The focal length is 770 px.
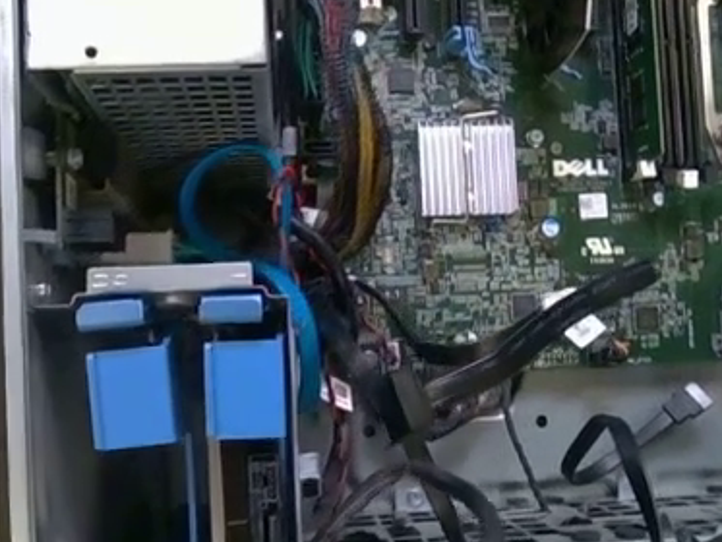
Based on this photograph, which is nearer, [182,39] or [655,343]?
[182,39]

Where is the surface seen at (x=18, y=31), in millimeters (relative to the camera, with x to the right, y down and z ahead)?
(-88, -61, 199)

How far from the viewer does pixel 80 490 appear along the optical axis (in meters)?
0.233

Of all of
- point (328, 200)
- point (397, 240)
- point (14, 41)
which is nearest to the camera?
point (14, 41)

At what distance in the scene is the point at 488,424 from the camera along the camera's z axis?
13.92 inches

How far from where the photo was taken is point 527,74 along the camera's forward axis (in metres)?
0.364

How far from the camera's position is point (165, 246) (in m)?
0.259

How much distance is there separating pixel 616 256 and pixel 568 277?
2.5 cm

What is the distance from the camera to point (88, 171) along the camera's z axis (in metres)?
0.233

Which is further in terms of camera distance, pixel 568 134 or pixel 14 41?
pixel 568 134

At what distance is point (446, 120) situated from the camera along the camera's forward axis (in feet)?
1.170

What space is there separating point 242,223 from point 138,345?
95 mm

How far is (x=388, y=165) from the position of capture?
27.5 cm

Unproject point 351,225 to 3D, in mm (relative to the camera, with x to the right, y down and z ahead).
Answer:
(-4, -16, 281)

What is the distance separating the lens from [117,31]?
20.2 centimetres

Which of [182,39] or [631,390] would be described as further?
[631,390]

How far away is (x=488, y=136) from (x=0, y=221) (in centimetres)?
22.3

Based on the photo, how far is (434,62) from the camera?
1.183 ft

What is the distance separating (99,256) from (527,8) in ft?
0.712

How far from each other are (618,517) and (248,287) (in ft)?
0.634

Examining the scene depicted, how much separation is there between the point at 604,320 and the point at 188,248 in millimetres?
195

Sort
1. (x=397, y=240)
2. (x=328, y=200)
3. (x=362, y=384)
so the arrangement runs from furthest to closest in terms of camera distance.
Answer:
(x=397, y=240) → (x=328, y=200) → (x=362, y=384)

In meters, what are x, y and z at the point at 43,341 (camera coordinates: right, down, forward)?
(-0.084, 0.019, 0.199)
